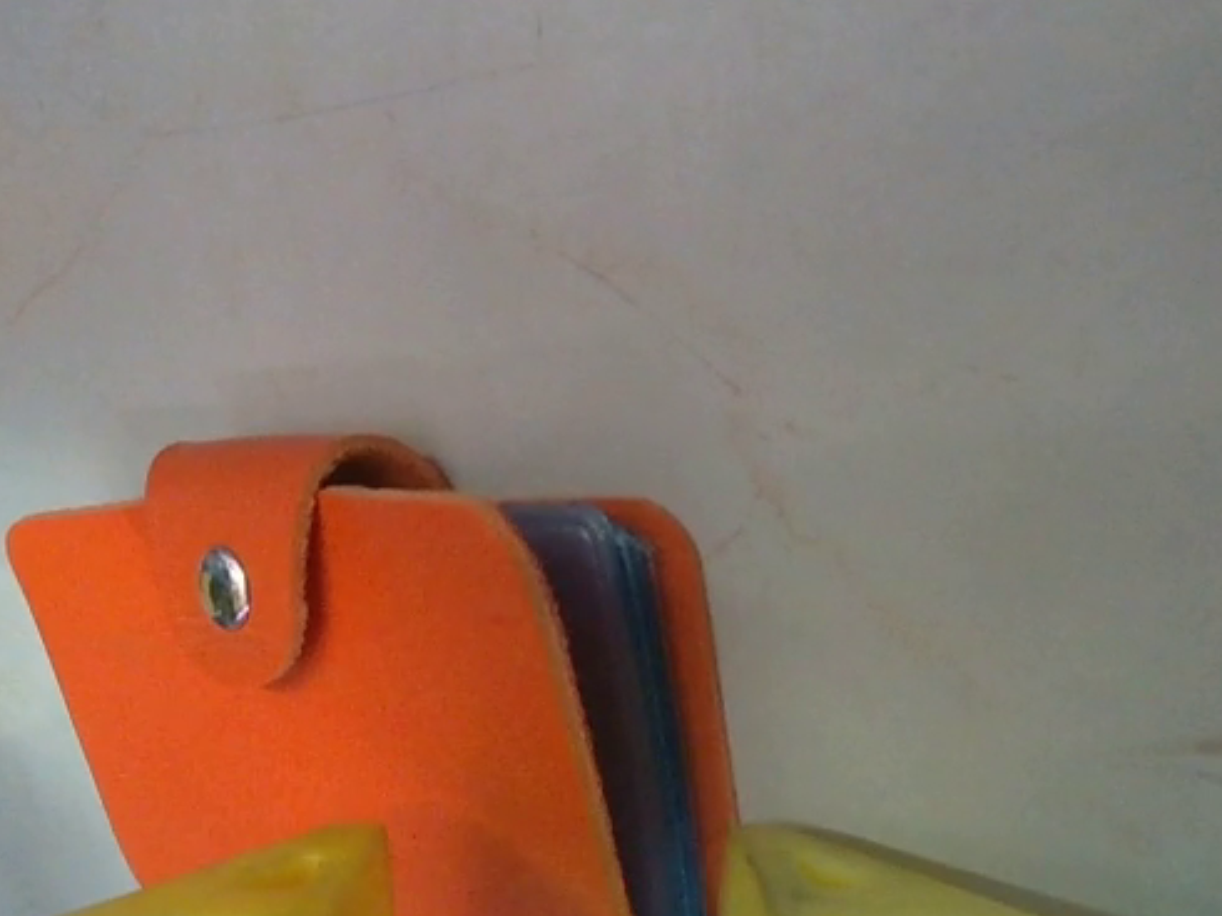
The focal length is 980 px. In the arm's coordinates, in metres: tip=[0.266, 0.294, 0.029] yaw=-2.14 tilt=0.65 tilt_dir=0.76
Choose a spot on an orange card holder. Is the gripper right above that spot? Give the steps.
Orange card holder: at (389, 688)
Going straight down, the gripper lands at: (556, 870)
Error right in the image: about -0.019 m
Error up in the image: about 0.014 m
Image right, in the arm's axes = (cos(yaw), sin(yaw)) = (cos(-2.14), sin(-2.14)) = (-0.539, -0.842)
Image up, in the arm's axes = (-sin(yaw), cos(yaw)) = (0.842, -0.539)
Move = error right * image right + error up * image up = -0.019 * (-0.539, -0.842) + 0.014 * (0.842, -0.539) = (0.022, 0.008) m
Target = tip + move = (0.266, 0.294) + (0.022, 0.008) = (0.288, 0.302) m
Length of the move = sqrt(0.022^2 + 0.008^2) = 0.023 m
Lined up (within 0.02 m)? 0.023 >= 0.02, so no
